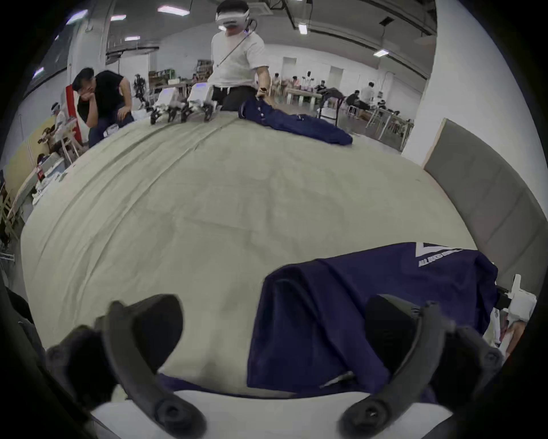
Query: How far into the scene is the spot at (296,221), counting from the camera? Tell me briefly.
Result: Somewhere near 24.3 cm.
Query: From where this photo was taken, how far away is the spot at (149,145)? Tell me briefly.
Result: Estimated at 38.2 cm.
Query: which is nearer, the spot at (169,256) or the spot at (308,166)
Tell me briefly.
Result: That's the spot at (169,256).
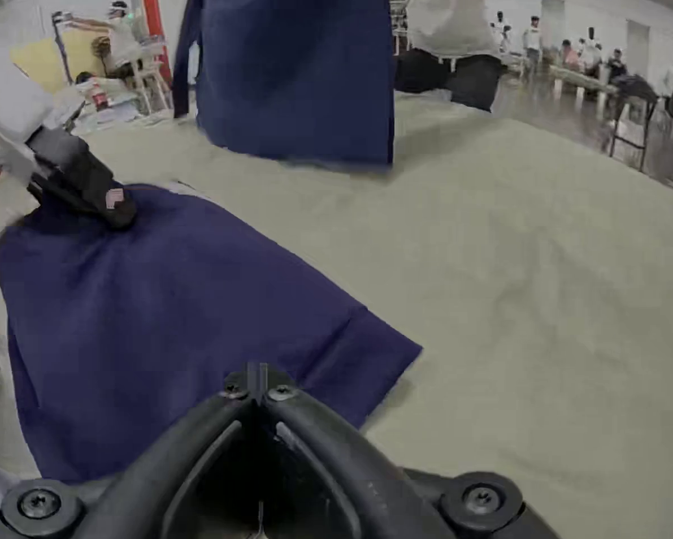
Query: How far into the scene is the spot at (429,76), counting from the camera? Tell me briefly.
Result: Somewhere near 110.5 cm.
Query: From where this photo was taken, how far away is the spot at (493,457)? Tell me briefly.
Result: Estimated at 17.5 cm.
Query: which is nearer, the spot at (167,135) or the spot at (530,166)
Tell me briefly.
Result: That's the spot at (530,166).
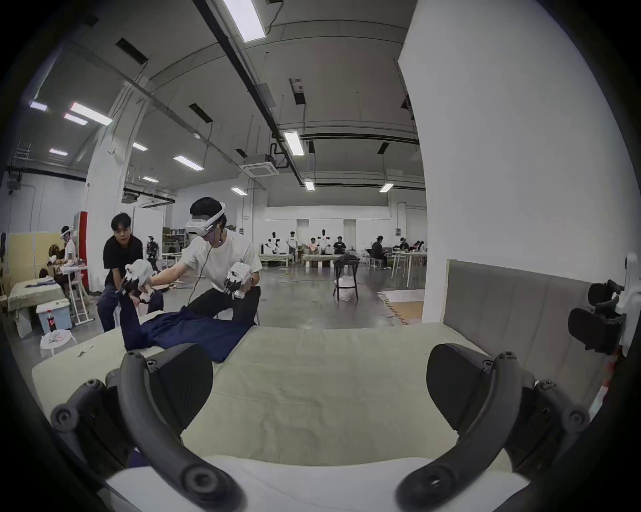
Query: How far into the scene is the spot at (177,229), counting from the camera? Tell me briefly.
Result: Somewhere near 915.4 cm.
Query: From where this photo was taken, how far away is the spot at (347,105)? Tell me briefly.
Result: Estimated at 467.9 cm.
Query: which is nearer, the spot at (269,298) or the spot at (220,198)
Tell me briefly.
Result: That's the spot at (269,298).
